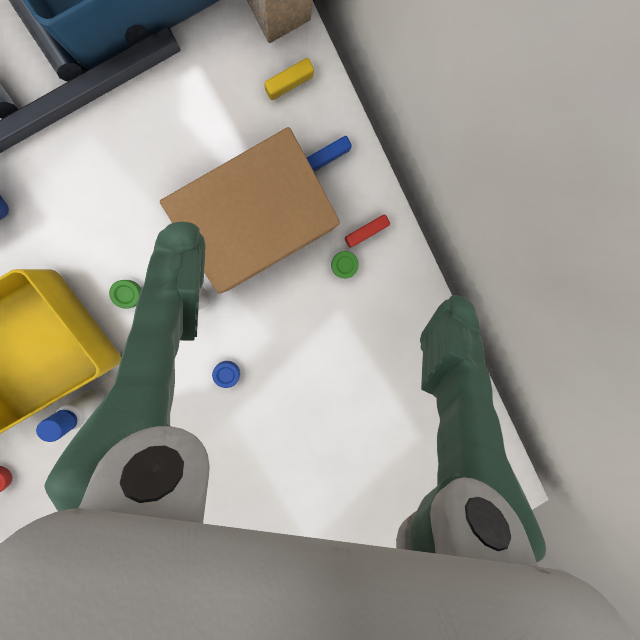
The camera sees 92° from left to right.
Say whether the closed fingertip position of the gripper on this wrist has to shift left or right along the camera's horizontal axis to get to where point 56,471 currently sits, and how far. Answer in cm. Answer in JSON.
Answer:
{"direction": "left", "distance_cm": 4.5}

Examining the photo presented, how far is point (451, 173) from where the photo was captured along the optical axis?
0.943 ft

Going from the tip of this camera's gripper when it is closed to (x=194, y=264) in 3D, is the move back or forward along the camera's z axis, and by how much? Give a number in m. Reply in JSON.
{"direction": "back", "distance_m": 0.032}

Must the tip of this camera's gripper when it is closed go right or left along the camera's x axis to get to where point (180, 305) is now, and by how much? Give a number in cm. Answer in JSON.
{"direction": "left", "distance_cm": 4.4}

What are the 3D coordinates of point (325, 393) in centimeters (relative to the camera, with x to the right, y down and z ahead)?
(0.7, 9.0, 37.5)

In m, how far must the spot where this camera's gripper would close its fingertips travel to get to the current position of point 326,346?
0.23

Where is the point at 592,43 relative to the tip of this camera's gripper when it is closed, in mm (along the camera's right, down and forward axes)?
(128, -118, 10)

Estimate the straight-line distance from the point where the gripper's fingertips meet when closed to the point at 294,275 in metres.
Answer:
0.22

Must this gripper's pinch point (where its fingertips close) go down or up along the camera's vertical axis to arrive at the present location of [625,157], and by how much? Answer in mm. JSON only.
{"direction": "up", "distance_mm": 70}

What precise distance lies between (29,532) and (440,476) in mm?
86

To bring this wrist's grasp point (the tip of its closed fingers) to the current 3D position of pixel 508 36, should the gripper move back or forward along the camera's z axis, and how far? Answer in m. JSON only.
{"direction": "forward", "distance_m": 0.043}

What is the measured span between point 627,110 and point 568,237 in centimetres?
8.2

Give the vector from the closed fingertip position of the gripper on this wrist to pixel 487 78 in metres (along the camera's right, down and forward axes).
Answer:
(0.110, -0.147, 0.069)

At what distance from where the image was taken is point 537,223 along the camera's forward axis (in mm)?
229

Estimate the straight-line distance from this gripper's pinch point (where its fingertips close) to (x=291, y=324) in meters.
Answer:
0.23

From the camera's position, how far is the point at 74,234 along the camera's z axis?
1.037ft

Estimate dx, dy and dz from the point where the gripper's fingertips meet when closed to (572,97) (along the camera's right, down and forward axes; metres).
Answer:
(0.135, -0.106, 0.030)

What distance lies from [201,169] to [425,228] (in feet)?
0.89

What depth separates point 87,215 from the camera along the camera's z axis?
0.32m

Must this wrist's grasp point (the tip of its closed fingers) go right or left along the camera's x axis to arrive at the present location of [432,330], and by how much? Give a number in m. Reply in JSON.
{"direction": "right", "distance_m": 0.048}
